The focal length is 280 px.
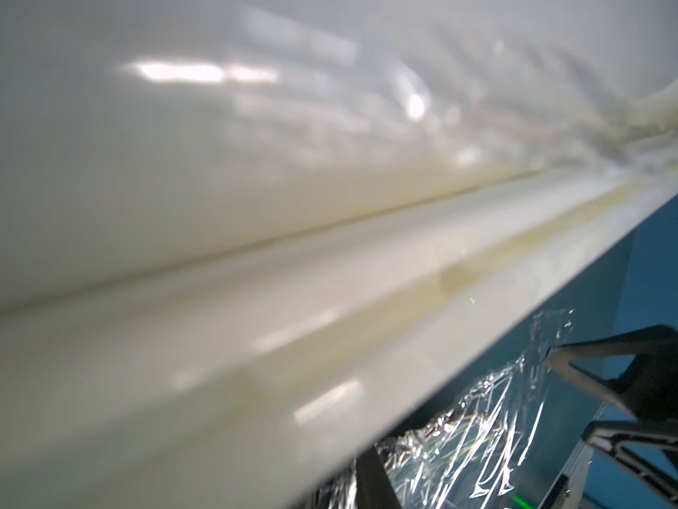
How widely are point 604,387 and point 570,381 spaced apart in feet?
0.06

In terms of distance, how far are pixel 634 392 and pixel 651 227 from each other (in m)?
0.38

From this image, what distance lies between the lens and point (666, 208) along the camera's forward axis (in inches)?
16.52

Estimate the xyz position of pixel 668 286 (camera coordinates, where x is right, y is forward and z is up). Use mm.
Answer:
(507, 439, -46)

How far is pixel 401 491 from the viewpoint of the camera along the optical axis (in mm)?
153

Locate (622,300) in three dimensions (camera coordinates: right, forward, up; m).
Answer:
(0.465, 0.467, -0.071)

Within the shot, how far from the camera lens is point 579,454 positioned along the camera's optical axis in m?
0.52

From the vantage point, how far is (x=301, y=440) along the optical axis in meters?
0.11

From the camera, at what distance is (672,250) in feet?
1.41

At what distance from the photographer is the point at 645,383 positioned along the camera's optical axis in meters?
0.19

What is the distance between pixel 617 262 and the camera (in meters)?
0.39

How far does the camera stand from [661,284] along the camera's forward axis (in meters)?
0.44

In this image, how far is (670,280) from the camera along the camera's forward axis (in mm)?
437

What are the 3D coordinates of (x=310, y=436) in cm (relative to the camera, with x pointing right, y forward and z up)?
(-1.2, 11.6, -7.1)
